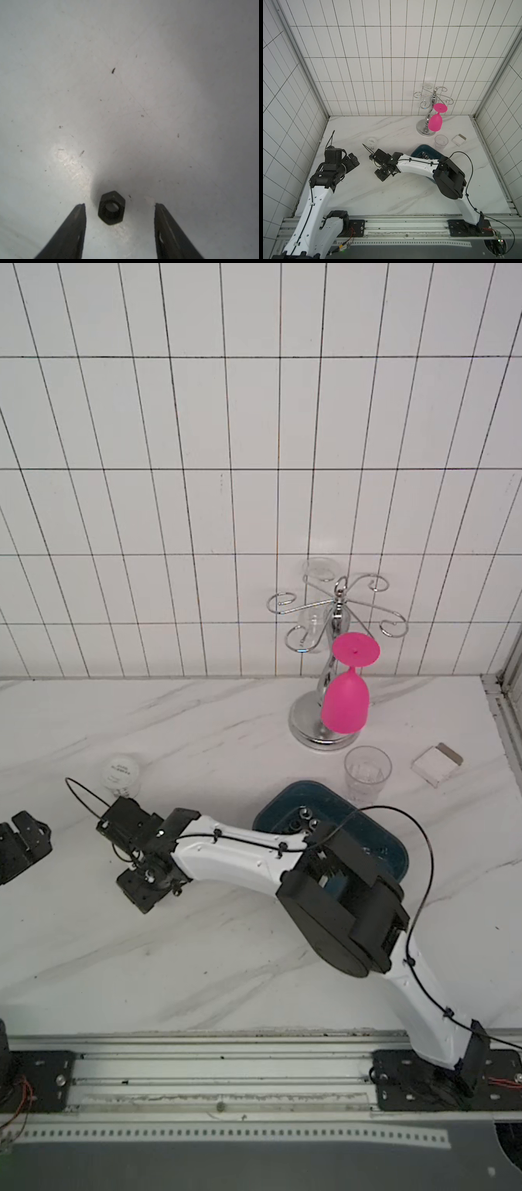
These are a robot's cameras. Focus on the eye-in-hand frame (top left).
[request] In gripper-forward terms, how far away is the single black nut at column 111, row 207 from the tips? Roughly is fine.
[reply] roughly 7 millimetres
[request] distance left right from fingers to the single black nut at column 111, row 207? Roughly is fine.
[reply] 8 millimetres to the left
